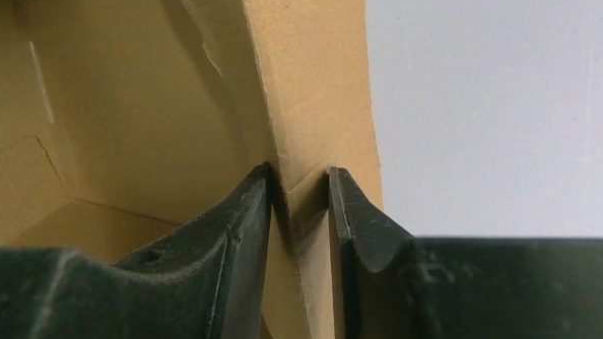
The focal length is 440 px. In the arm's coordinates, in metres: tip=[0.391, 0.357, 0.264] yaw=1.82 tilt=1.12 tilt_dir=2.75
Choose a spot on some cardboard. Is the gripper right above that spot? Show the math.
Cardboard: pixel (141, 52)
Where the gripper would land: (35, 133)
Gap right in the picture ≈ 0.021 m
Gap up in the picture ≈ 0.051 m
Picture right, in the arm's axes = (cos(yaw), sin(yaw)) = (cos(1.82), sin(1.82)) = (-0.247, 0.969)
Picture up, in the arm's axes = (-sin(yaw), cos(yaw)) = (-0.969, -0.247)
Move = gap right × picture right + gap up × picture up = 0.021 × (-0.247, 0.969) + 0.051 × (-0.969, -0.247) = (-0.055, 0.008) m
New position = tip + move = (0.391, 0.357) + (-0.055, 0.008) = (0.336, 0.365) m
Length of the move = √((-0.055)² + 0.008²) = 0.056 m
Lined up (within 0.02 m)? 0.056 ≥ 0.02, so no
